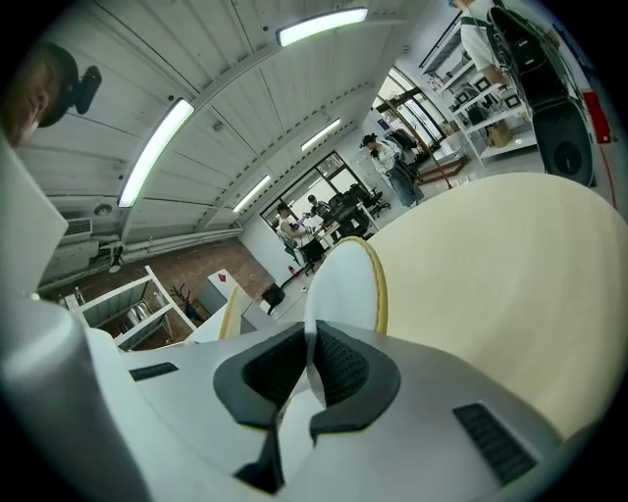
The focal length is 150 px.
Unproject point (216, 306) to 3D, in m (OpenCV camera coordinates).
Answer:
(-1.638, 1.016, 2.262)

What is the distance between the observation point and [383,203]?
4364mm

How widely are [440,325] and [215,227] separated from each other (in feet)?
16.50

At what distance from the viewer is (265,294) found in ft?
13.64

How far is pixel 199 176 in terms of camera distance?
2.08 meters

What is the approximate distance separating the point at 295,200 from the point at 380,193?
2623 mm

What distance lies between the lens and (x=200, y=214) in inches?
117.52

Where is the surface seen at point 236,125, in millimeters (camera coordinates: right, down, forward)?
(-1107, -1876, 1737)

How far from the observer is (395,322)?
0.29 meters

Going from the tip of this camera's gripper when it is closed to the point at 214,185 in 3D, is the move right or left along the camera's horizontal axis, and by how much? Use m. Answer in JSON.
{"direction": "left", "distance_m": 1.947}

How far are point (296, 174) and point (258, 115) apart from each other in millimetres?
2755

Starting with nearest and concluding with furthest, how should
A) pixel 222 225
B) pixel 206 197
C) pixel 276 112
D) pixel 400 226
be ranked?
pixel 400 226
pixel 276 112
pixel 206 197
pixel 222 225

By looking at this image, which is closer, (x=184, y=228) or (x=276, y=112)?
(x=276, y=112)

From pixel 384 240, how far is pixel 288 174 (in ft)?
15.26

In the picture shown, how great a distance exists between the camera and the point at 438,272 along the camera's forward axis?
0.30m

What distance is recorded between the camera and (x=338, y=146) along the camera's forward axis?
4375mm

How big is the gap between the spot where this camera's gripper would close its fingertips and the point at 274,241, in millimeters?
4978

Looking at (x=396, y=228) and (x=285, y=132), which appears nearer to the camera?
(x=396, y=228)

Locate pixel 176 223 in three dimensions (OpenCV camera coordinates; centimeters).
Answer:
(-278.1, -52.9, 245.6)

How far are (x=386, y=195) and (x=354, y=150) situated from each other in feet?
6.06

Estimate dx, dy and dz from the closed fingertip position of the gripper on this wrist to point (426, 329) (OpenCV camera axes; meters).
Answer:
(0.229, 0.103, 0.114)

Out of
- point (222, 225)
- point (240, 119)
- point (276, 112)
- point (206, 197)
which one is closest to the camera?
point (240, 119)

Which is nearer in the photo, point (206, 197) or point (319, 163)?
point (206, 197)

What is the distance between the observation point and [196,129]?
1310mm

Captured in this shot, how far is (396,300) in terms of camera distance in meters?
0.34

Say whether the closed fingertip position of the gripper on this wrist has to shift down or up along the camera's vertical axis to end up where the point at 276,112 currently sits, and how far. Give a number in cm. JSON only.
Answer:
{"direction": "up", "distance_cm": 242.9}

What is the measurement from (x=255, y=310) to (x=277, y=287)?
65.41 inches
